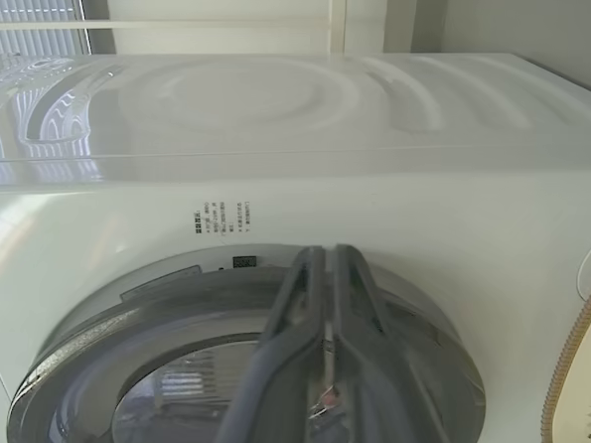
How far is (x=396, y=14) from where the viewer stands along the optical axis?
3.446ft

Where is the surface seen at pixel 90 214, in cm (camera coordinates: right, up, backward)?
(-15.5, 0.6, -37.5)

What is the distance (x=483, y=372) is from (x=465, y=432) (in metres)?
0.06

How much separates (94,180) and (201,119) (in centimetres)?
13.2

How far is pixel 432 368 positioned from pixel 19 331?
14.12 inches

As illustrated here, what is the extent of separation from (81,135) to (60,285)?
12.9cm

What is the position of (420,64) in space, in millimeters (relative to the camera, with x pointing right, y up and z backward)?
(173, 218, -657)

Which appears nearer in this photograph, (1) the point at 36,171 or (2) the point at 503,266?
(1) the point at 36,171

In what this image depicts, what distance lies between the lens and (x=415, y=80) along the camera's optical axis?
58.9 cm

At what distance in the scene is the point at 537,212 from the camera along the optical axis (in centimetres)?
41.9

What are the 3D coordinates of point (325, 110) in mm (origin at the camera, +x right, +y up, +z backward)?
(30, 113, -493)

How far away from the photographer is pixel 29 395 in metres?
0.41

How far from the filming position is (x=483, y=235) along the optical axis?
16.75 inches

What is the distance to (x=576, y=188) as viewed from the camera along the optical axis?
0.41 metres

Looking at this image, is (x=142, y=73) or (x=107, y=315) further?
(x=142, y=73)

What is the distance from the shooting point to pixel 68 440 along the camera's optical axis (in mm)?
470

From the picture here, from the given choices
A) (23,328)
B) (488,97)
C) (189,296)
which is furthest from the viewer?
(488,97)

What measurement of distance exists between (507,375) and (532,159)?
25.3cm

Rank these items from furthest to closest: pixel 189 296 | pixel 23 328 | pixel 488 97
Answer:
pixel 488 97
pixel 23 328
pixel 189 296

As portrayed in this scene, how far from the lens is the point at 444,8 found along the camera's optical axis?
3.164 feet

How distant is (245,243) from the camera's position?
0.40 metres

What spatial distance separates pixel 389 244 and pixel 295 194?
98mm
